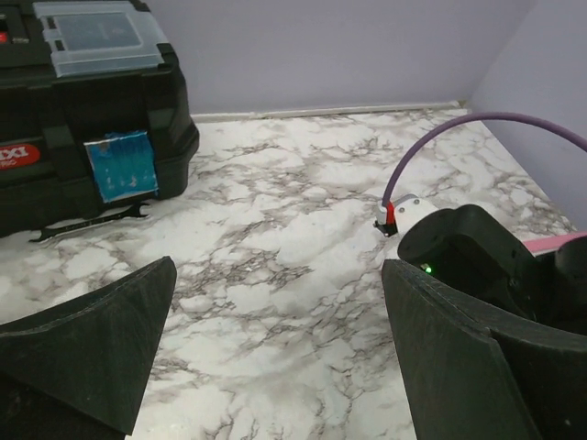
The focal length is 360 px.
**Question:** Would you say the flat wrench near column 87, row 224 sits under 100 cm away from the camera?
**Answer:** Yes.

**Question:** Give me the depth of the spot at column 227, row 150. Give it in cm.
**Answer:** It's about 61.6 cm away.

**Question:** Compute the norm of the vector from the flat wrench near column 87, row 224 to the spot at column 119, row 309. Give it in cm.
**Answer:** My estimate is 43.9 cm.

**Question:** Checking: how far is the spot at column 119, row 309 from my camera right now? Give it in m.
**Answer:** About 0.104 m.

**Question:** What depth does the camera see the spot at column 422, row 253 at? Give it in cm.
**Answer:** The camera is 26.7 cm from the spot at column 422, row 253.

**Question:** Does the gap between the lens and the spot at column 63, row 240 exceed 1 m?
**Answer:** No.

